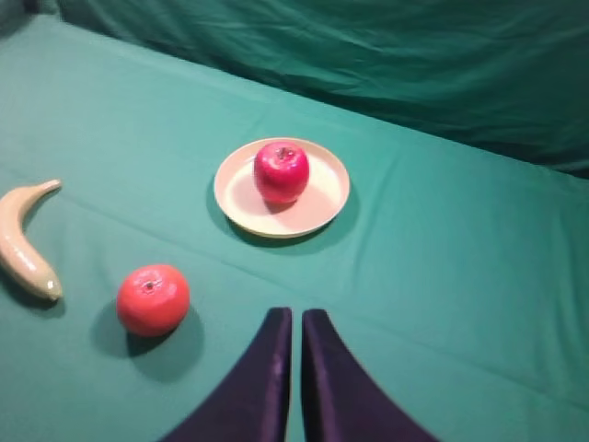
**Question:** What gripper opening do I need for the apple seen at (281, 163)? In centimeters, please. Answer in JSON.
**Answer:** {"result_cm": 7}

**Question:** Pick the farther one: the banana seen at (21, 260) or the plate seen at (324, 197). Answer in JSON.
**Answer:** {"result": "plate"}

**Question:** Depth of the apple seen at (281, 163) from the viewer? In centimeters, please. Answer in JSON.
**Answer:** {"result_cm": 58}

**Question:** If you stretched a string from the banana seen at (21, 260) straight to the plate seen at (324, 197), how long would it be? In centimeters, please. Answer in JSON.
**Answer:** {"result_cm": 38}

